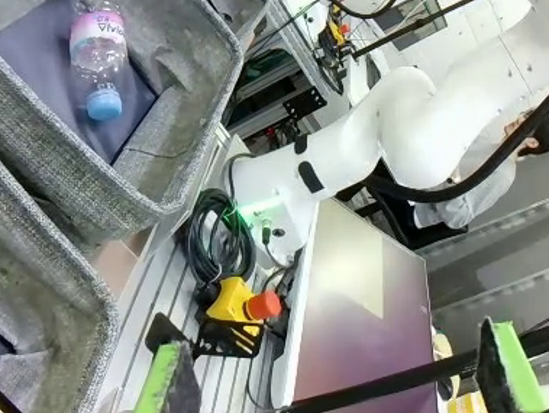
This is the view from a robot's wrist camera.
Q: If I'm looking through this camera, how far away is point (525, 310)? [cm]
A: The camera is 291.0 cm from point (525, 310).
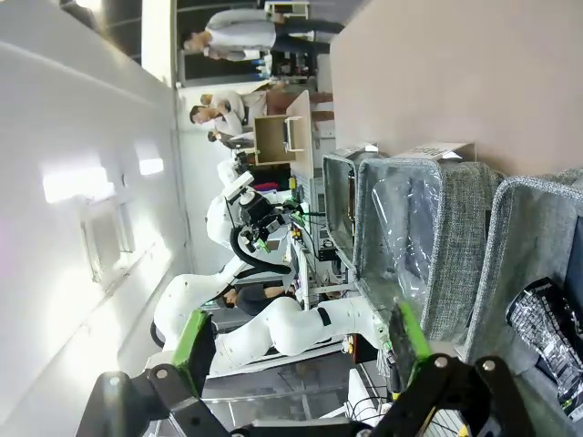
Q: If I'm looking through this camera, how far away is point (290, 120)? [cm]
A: The camera is 250.4 cm from point (290, 120).
